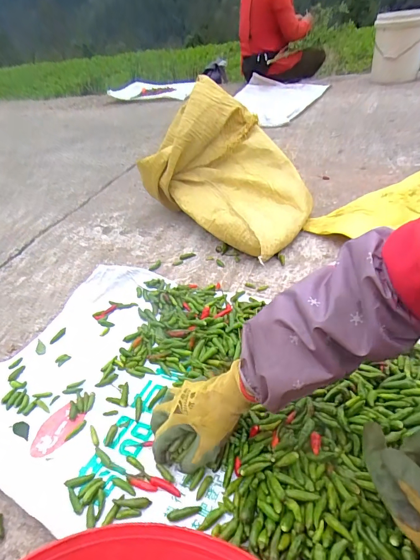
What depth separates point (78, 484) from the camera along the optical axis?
1.477 ft

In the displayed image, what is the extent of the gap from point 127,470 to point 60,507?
3.37 inches

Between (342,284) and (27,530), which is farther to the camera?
(27,530)

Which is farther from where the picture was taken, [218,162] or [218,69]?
[218,69]

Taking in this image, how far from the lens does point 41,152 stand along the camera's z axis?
5.339 ft

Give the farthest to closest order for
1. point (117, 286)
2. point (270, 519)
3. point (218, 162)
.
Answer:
point (218, 162) > point (117, 286) > point (270, 519)

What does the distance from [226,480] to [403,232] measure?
0.356m

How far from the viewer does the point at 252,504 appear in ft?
1.326

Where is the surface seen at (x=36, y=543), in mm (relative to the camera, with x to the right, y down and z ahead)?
(-205, 311, 413)

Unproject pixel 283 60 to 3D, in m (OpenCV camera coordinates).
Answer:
(0.441, -1.320, 2.104)

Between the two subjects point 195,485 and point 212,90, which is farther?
point 212,90

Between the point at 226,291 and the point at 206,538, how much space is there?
45.5 cm

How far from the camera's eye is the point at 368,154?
1.266 metres

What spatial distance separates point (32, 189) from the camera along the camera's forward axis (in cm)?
129.3

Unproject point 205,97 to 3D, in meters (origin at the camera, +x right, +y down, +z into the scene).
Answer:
(-0.012, -0.462, 0.886)

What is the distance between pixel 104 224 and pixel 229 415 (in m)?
0.769

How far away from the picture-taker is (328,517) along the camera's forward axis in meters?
0.364

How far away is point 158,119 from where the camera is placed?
175.4 cm

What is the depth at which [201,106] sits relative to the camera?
34.26 inches

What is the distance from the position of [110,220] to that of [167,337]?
546 millimetres

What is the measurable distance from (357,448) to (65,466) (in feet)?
1.252

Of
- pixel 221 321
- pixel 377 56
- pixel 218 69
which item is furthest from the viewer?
pixel 218 69

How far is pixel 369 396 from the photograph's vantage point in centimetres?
48.4
